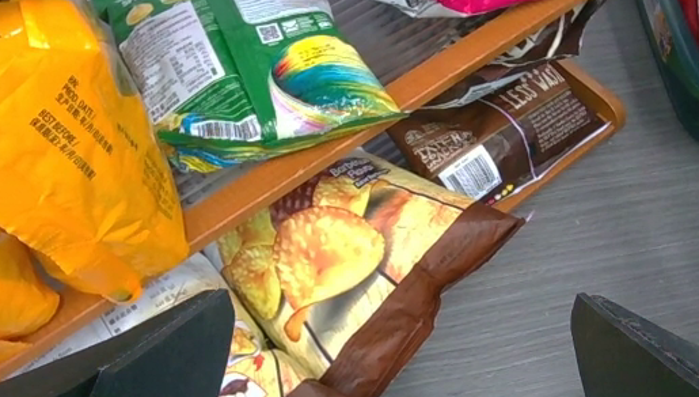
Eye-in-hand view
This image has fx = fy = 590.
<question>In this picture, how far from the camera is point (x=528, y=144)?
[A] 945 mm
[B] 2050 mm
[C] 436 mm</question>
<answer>[C] 436 mm</answer>
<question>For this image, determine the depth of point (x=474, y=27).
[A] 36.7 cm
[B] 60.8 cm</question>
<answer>[A] 36.7 cm</answer>
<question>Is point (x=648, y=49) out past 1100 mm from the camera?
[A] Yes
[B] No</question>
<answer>[B] No</answer>
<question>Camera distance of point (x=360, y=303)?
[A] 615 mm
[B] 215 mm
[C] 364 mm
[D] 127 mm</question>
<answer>[C] 364 mm</answer>
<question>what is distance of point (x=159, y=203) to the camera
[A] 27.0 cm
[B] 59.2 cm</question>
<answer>[A] 27.0 cm</answer>
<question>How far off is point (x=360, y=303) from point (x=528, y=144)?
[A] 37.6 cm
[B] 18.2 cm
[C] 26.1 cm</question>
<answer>[B] 18.2 cm</answer>
